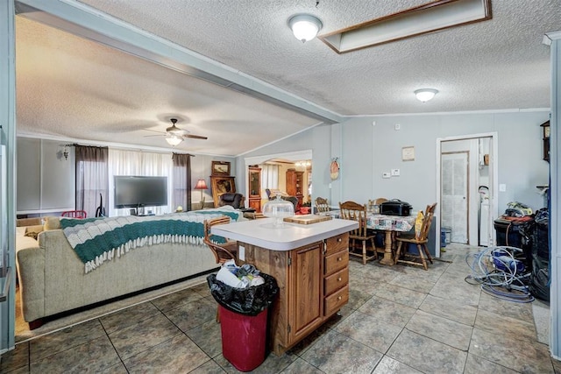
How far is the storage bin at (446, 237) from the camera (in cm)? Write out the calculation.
Edge pixels: (445, 227), (445, 246)
Real size ≈ 38.7 cm
Apparent size = 246 - 227 = 19 px
Focal length ≈ 250 px
Depth = focal length × real size / apparent size = 250 × 38.7 / 19 = 509.2 cm
